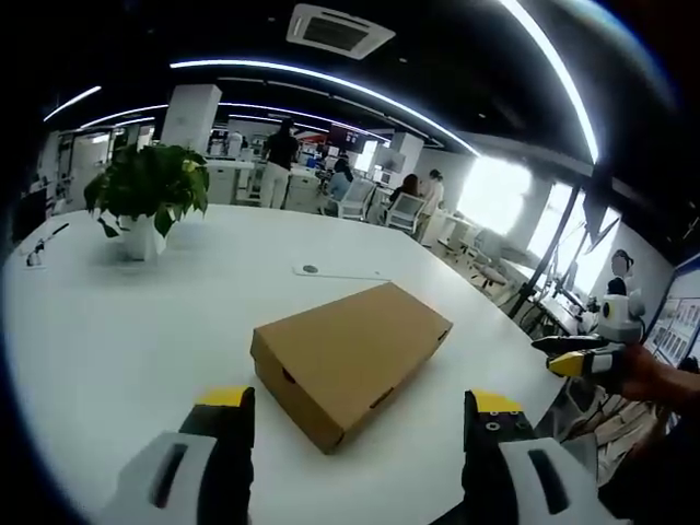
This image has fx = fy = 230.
> Checking: how far is point (273, 207) from point (266, 328) in mm? Number only.
2722
> 1000 mm: is point (273, 207) farther than that from the camera? Reply YES or NO.
YES
> Depth estimate for point (384, 322), please. Report lengths in mm. Number only.
339
> Determine whether point (187, 343) is positioned farther from the camera than point (358, 149). Reply YES or NO.
NO
> Which is nearer to the camera, would you say: point (207, 371) or point (482, 258)?
point (207, 371)
> How far would I have to move to get from point (207, 371) to point (384, 322) in a straight line in mm? Number only.
276
> Please estimate how far point (482, 258) lies from point (187, 343). Report lengths in mm. Number only.
3013
> What's the z-distance of point (266, 328) from the camera in mm? Number only.
255
